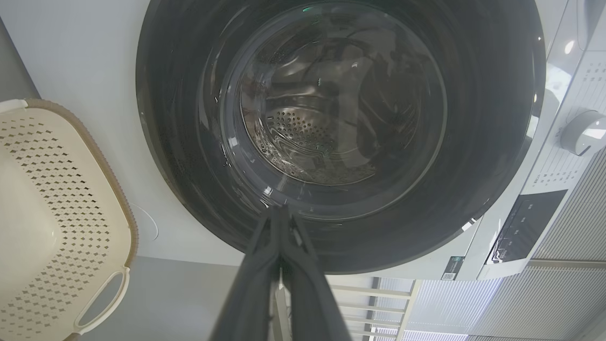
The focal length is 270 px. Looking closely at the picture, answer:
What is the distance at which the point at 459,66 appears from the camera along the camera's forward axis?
0.928ft

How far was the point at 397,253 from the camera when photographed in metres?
0.393

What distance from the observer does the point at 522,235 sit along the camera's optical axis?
41.3cm

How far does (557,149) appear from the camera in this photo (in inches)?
12.97

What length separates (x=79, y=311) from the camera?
0.338m

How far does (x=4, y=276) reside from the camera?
0.323 meters

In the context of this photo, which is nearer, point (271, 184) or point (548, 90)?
point (548, 90)

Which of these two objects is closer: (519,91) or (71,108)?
(519,91)

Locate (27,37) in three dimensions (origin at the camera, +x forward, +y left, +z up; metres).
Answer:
(0.304, 0.362, 0.175)

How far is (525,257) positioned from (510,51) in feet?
1.217

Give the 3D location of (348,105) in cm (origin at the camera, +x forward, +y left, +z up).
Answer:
(35.4, -6.1, 8.6)

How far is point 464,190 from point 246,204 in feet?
0.941

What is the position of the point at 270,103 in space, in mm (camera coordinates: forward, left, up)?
(356, 45, 91)

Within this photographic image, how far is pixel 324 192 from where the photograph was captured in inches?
16.57

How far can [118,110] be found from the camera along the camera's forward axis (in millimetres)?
348

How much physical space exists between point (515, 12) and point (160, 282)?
83.6cm

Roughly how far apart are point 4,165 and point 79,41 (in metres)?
0.205

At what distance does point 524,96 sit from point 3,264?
666 mm

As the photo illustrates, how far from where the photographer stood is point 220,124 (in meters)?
0.340

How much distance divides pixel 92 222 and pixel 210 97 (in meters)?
0.297

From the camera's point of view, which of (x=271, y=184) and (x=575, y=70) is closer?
(x=575, y=70)
